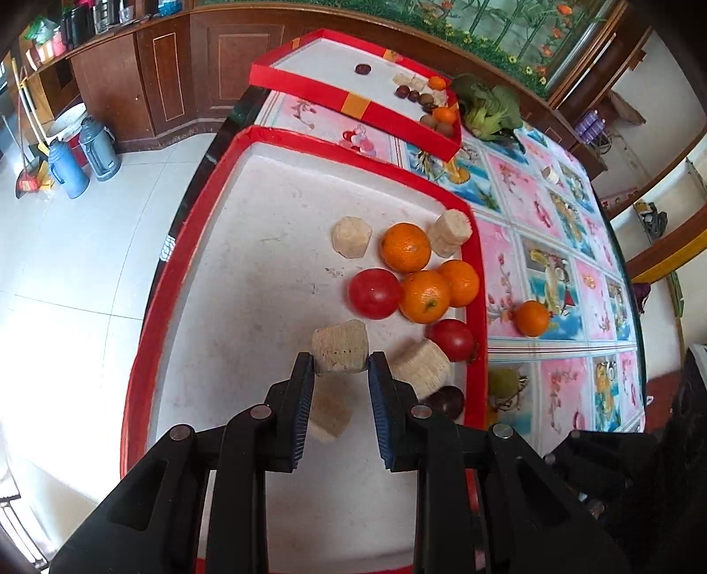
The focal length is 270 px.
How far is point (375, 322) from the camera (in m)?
0.18
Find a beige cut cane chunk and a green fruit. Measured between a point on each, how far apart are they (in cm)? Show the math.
Beige cut cane chunk: at (340, 347), depth ≈ 11.4 cm
Green fruit: at (504, 381), depth ≈ 17.5 cm
Gap across the image ≈ 13.6 cm
Depth gap = 17.5 - 11.4 = 6.1 cm
Distance = sqrt(gap across the image^2 + depth gap^2) = sqrt(13.6^2 + 6.1^2) = 14.9 cm
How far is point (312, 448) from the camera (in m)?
0.14
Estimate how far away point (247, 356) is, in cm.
14.8
